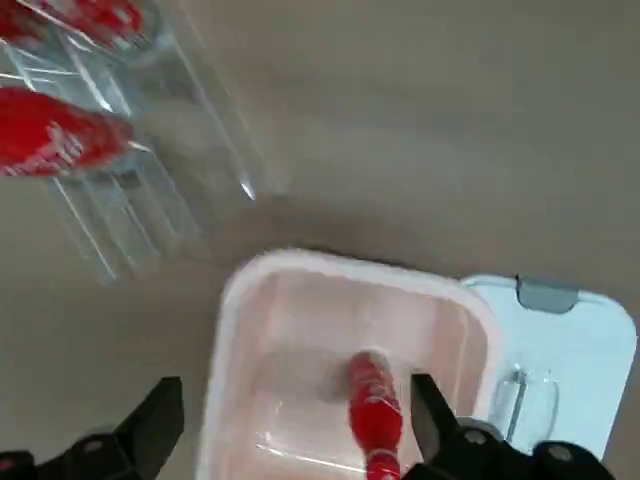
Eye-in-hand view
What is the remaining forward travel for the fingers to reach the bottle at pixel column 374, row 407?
Approximately 19.1cm.
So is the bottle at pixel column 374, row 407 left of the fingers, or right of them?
Going by the photo, right.
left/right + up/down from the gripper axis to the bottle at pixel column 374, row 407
The gripper should go 5.7cm to the right and 12.3cm down.
